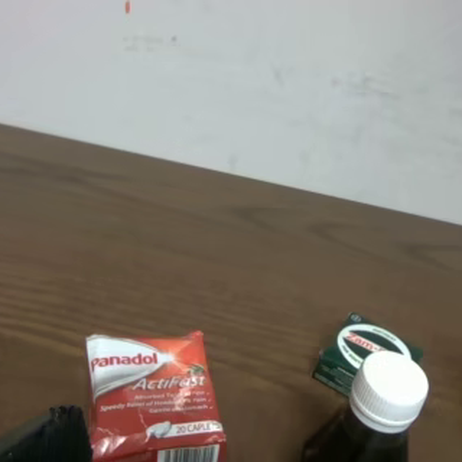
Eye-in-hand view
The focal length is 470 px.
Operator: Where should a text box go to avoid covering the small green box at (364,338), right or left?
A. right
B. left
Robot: B
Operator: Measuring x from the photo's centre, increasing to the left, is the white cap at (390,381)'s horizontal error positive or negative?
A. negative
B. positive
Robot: A
